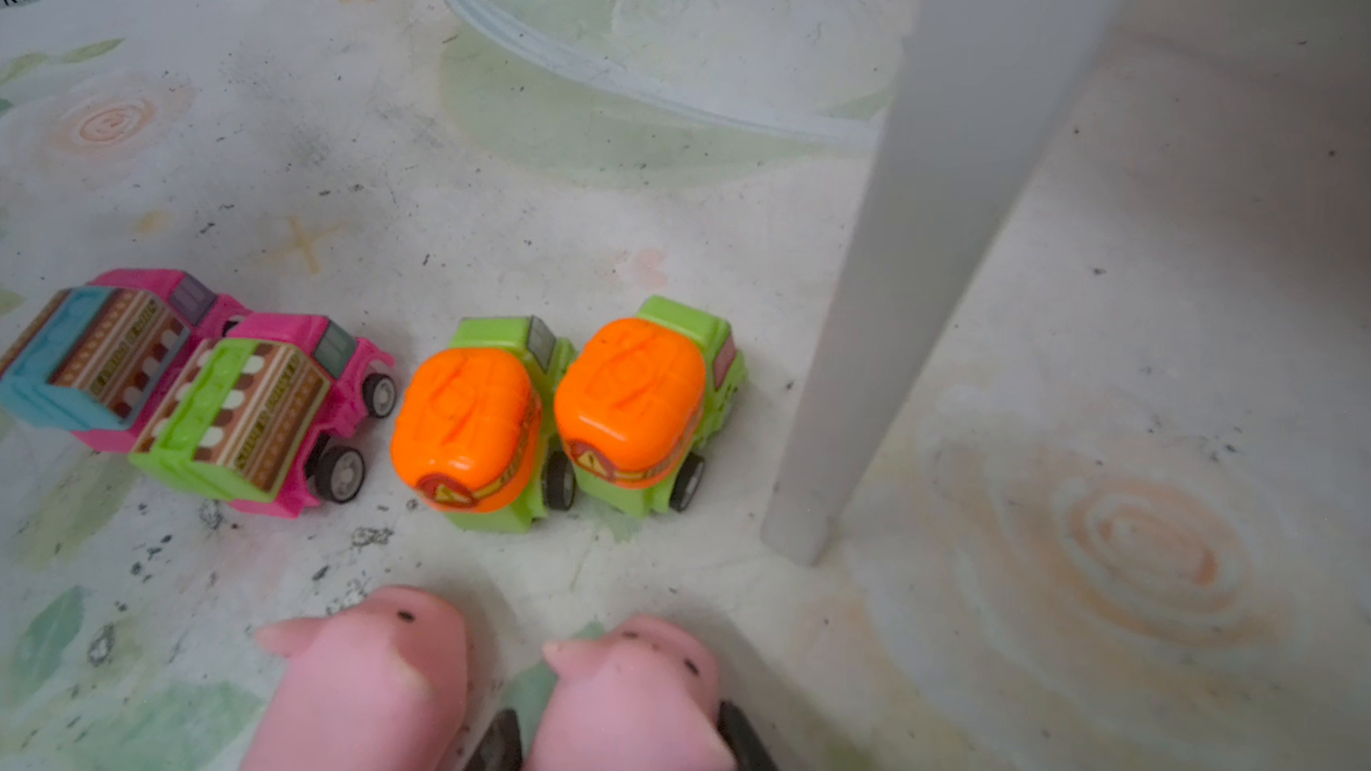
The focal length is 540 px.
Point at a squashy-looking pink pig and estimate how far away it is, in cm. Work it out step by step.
Pixel: (365, 714)
Opposite edges: (259, 725), (443, 753)
Size in pixels = √((443 − 259)² + (753 − 725)²) = 186 px
True size ≈ 3.0 cm
Distance from the camera = focal length × true size / size in pixels = 540 × 3.0 / 186 = 8.7 cm
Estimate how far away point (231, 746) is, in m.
0.108
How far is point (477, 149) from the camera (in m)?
0.206
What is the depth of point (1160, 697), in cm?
10.1
